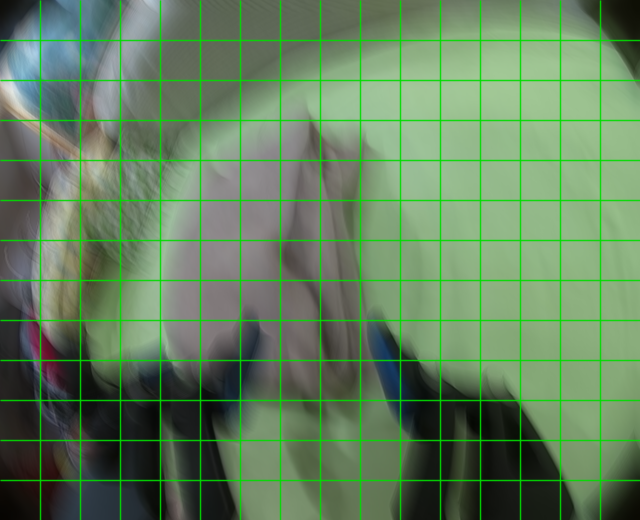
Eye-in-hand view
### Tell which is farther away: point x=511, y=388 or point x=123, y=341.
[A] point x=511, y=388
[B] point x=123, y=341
B

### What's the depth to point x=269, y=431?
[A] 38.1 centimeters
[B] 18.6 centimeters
B

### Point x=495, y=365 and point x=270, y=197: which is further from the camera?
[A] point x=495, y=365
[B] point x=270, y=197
B

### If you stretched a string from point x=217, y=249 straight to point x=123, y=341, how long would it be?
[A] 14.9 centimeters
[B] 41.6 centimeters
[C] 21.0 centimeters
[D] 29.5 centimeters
B

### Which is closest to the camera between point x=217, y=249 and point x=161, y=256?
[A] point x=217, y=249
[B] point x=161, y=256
A

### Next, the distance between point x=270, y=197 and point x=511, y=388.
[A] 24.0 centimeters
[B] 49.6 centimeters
A

